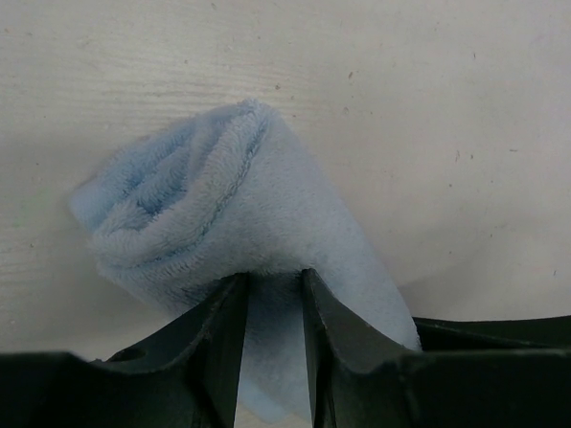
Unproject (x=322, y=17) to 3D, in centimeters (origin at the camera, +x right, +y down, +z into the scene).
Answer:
(1.8, -9.8, 18.5)

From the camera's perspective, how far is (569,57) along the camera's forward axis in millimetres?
288

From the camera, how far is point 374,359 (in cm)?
6.7

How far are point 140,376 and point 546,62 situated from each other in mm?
343

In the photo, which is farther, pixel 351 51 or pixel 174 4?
pixel 351 51

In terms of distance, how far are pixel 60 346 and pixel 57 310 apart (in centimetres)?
1.6

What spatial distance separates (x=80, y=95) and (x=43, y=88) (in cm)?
1.2

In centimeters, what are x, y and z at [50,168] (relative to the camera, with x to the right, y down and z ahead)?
(-9.0, -1.7, 14.4)

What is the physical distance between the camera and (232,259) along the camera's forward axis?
14.3 cm

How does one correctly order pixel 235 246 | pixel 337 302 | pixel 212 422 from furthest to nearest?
1. pixel 235 246
2. pixel 337 302
3. pixel 212 422

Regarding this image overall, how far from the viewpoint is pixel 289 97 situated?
0.184m

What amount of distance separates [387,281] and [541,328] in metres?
0.065

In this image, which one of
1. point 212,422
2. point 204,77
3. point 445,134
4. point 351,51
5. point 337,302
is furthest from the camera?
point 445,134

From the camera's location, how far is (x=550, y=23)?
0.269 metres

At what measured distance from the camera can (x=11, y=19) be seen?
0.432 feet

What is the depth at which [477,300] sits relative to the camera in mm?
286

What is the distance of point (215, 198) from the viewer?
0.138 m

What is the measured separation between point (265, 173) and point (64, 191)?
79mm

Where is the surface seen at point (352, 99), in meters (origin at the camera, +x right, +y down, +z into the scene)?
(0.036, -0.062, 0.201)

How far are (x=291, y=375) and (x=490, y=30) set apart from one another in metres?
0.247

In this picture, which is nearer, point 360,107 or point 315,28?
point 315,28

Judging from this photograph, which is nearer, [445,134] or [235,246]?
[235,246]

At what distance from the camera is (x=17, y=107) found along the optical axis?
0.136 m
